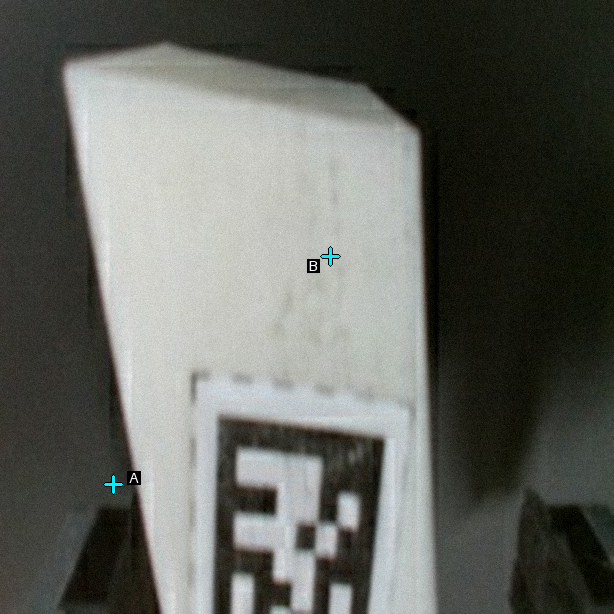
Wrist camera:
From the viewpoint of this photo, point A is 9.1 cm away.
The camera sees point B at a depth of 4.7 cm.
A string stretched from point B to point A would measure 6.6 cm.
